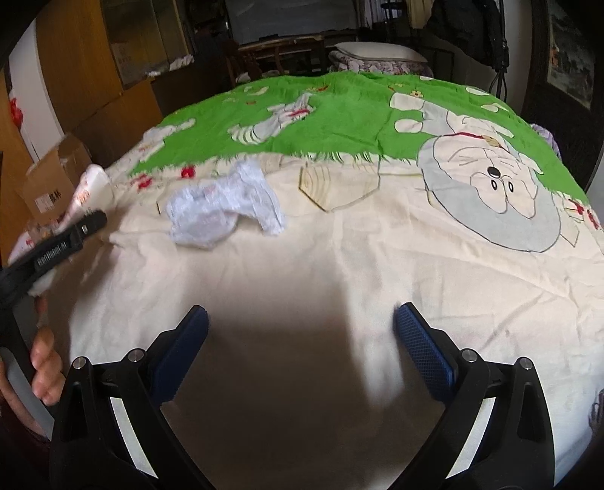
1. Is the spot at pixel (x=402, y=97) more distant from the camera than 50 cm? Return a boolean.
False
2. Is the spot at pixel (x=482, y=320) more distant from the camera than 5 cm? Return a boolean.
True
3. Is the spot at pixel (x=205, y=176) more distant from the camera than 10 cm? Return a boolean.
True
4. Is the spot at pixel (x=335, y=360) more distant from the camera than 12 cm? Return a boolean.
False
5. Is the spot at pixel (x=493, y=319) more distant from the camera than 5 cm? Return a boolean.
True
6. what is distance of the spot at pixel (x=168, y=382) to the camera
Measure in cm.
6 cm
